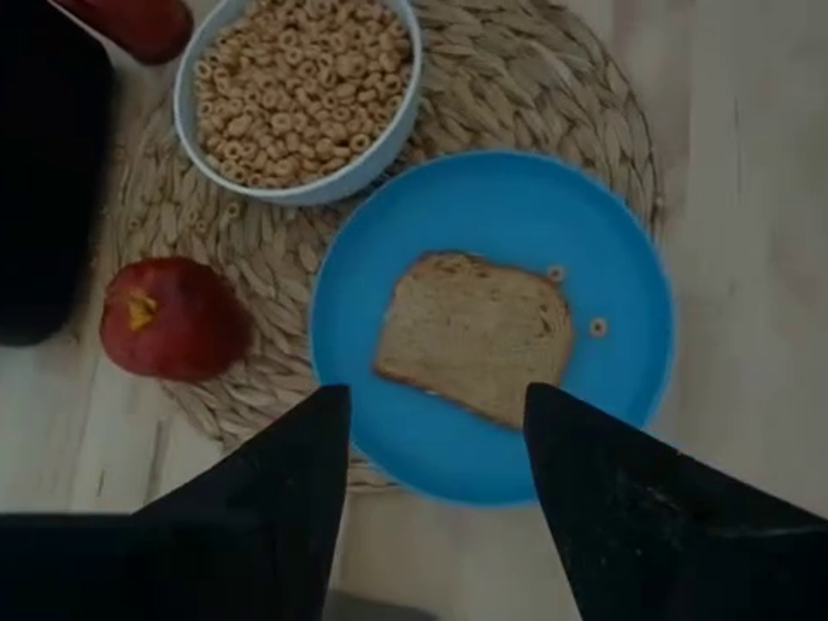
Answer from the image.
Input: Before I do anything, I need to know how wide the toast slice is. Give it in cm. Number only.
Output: 10.7
